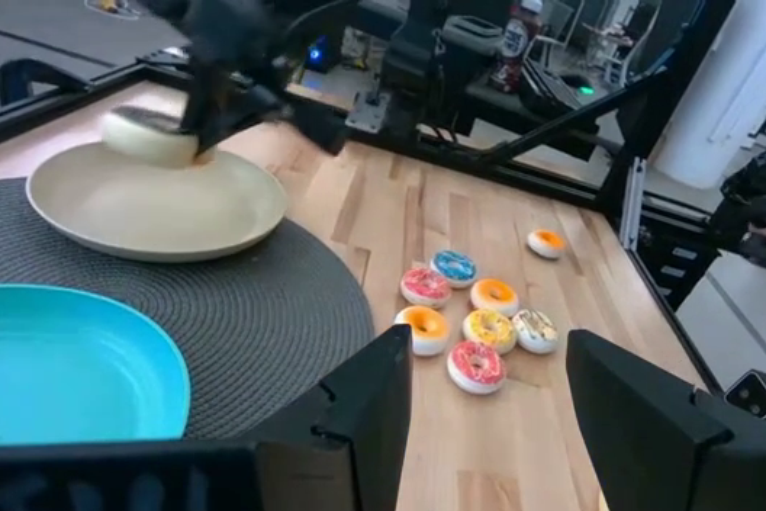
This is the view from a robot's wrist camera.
1. Is the measured width of the tiny donut at (473, 360) below 0.069 m? (Y/N)
Y
2. right or left: where does the pink-frosted donut at (425, 285) have to go to get to the round beige plate at (145, 212)?
Left
3. In the image, is the tiny donut at (473, 360) down or up with respect to the round beige plate at (145, 212)?
Down
4. The tiny donut at (473, 360) is fixed in place; which horizontal direction should the round beige plate at (145, 212) be shifted to reach it?
Right
